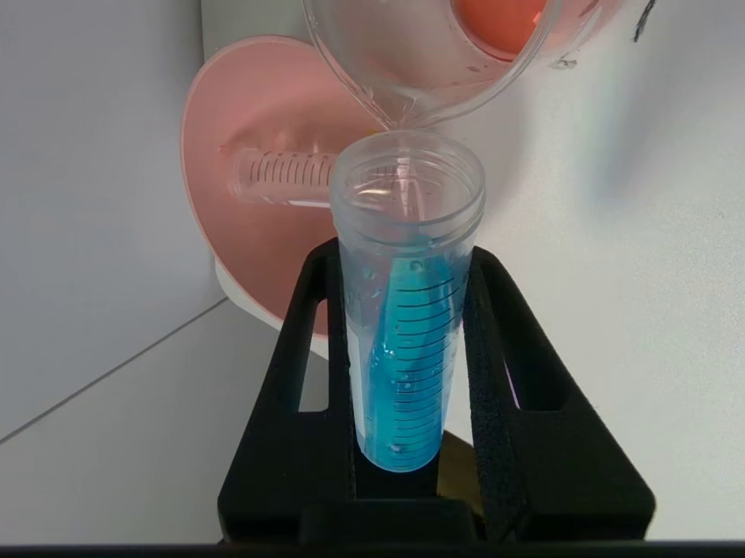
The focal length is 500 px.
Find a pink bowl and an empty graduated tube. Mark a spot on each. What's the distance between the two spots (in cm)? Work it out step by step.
Pink bowl: pixel (250, 232), depth ≈ 30.0 cm
Empty graduated tube: pixel (281, 174), depth ≈ 26.6 cm
Difference in the image plane ≈ 3.7 cm
Depth difference = 30.0 - 26.6 = 3.4 cm
Distance = √(difference in the image plane² + depth difference²) = √(3.7² + 3.4²) = 5.0 cm
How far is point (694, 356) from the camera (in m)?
0.24
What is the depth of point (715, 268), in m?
0.22
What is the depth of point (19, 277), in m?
0.29
